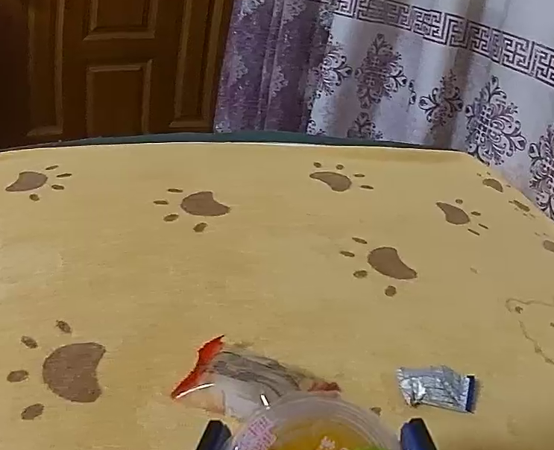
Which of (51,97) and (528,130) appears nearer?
(528,130)

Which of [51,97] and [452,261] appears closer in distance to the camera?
[452,261]

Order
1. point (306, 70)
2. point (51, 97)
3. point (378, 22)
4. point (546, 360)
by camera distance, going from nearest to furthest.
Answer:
1. point (546, 360)
2. point (378, 22)
3. point (306, 70)
4. point (51, 97)

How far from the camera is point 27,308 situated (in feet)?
0.871

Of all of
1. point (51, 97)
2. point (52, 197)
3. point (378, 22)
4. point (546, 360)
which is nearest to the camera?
point (546, 360)

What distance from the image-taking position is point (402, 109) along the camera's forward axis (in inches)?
30.88

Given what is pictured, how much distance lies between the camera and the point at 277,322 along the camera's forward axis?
0.289 meters

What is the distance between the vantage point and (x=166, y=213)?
38.0 cm

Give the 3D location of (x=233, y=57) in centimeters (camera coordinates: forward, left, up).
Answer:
(99.9, 10.2, 38.5)

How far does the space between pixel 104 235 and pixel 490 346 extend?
30.2cm

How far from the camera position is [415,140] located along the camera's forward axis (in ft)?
2.259

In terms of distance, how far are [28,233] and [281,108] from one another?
68.0 centimetres

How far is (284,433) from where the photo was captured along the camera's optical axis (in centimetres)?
10.4

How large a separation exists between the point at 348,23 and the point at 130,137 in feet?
1.389

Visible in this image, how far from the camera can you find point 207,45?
1202 millimetres

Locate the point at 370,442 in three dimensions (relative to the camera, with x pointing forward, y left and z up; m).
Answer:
(0.102, -0.023, -0.053)

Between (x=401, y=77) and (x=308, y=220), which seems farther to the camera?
(x=401, y=77)

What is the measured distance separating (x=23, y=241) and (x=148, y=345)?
154 millimetres

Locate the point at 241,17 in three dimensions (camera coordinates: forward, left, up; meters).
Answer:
(0.949, 0.084, 0.466)

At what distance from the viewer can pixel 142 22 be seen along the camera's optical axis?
1113 millimetres

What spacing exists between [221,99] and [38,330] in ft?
2.912

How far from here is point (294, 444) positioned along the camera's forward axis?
103mm

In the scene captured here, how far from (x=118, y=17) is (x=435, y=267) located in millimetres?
1084
